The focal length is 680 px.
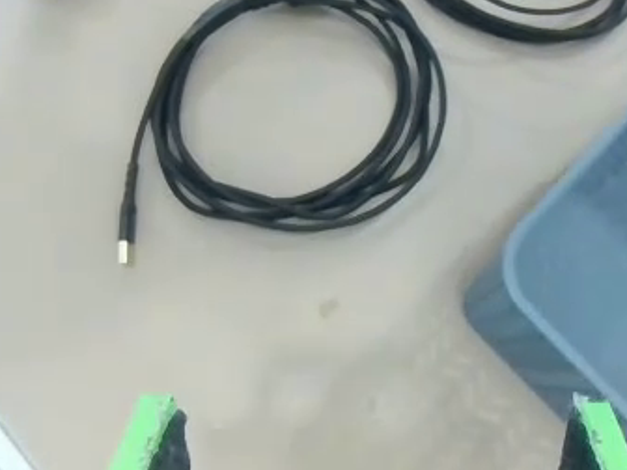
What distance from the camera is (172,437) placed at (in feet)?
0.413

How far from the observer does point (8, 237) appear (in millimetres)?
383

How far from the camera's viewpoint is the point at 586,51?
0.411 meters

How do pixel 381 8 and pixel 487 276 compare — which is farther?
pixel 381 8

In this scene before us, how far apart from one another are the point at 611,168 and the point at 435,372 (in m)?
0.167

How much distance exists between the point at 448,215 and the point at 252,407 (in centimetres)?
15.6

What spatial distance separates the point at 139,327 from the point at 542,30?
30.4 centimetres

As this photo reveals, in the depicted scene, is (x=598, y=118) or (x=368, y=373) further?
(x=598, y=118)

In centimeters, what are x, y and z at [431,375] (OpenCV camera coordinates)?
(6.5, 7.9, 36.9)

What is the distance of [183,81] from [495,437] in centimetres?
27.5

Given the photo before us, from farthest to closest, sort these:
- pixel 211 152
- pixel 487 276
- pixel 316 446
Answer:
pixel 211 152 → pixel 316 446 → pixel 487 276

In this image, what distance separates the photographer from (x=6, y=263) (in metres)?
0.380

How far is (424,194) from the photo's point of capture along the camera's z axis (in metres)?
0.389

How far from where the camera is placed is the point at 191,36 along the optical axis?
39.0cm

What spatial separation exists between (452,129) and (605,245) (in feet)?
0.383

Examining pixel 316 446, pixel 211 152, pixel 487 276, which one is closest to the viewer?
pixel 487 276

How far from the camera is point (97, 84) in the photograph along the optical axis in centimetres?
40.2

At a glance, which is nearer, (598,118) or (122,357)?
(122,357)

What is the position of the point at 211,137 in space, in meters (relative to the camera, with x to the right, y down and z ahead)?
(-0.061, -0.057, 0.396)

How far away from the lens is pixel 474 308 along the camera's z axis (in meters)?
0.348

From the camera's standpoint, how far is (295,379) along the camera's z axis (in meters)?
0.368

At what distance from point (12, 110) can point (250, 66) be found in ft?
0.512

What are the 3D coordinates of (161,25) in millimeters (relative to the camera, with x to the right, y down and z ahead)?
(-99, -131, 410)
